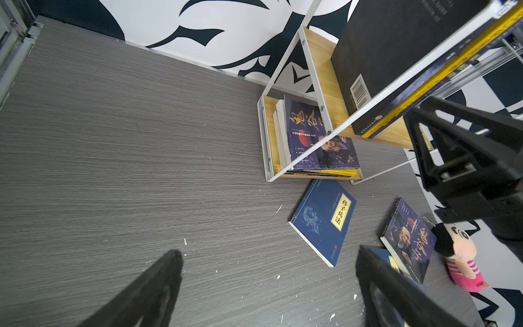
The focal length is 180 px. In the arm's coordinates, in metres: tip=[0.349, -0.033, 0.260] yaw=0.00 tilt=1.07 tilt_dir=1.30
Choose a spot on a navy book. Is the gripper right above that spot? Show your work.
Navy book: pixel (335, 156)
Where the gripper would land: (197, 269)
Gap right in the image: about 0.256 m
Gap up in the image: about 0.215 m
Image right, in the arm's axes = (cos(yaw), sin(yaw)) = (cos(0.00), sin(0.00)) = (1.000, 0.000)
Image up, in the arm's axes = (-sin(yaw), cos(yaw)) = (0.000, 1.000)
Move = gap right * image right + gap up * image up = 0.256 * (1.000, 0.000) + 0.215 * (0.000, 1.000) = (0.256, 0.215) m
Target = tip + move = (0.349, -0.033) + (0.256, 0.215) = (0.605, 0.182) m
Distance to move = sqrt(0.256^2 + 0.215^2) = 0.334 m
Lined up (within 0.02 m)? 0.334 >= 0.02, so no
